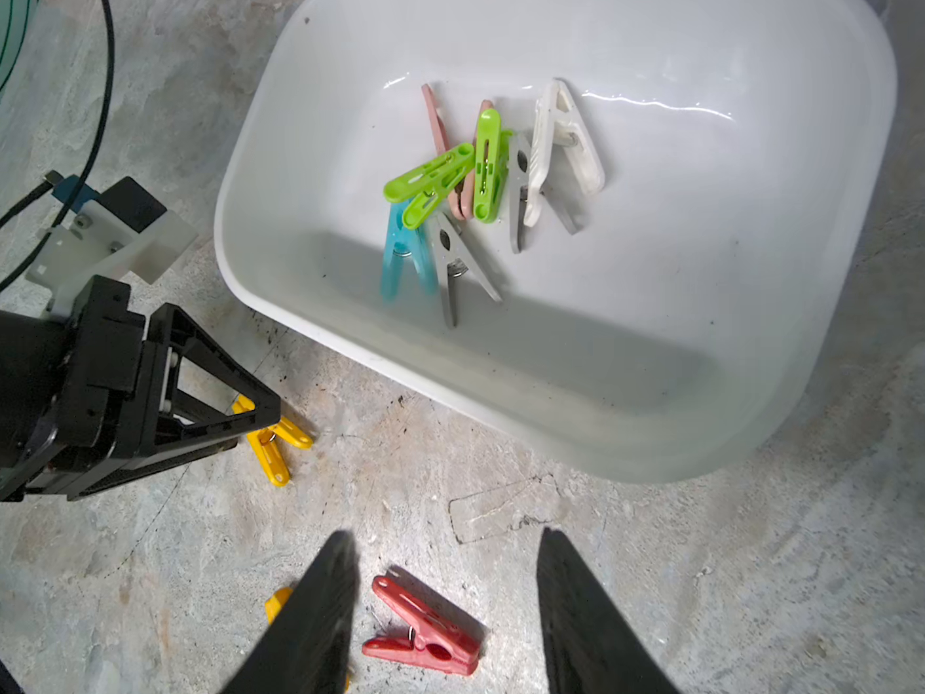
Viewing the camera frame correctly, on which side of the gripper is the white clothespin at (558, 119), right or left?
right
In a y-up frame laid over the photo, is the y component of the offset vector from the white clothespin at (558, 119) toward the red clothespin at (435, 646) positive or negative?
negative
